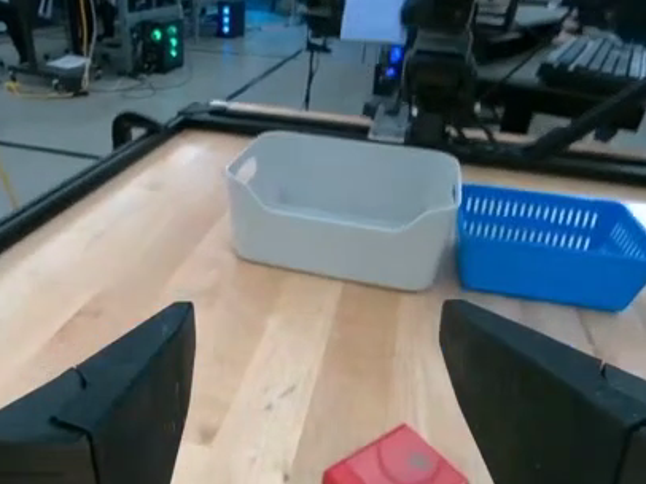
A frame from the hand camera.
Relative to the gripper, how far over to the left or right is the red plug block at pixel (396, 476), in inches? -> Right: 2.0 in.
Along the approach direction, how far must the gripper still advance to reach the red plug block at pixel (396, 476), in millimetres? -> ~93 mm.
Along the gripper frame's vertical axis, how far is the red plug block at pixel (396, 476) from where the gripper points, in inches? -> Down: 5.5 in.
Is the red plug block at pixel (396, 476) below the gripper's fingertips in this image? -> Yes.
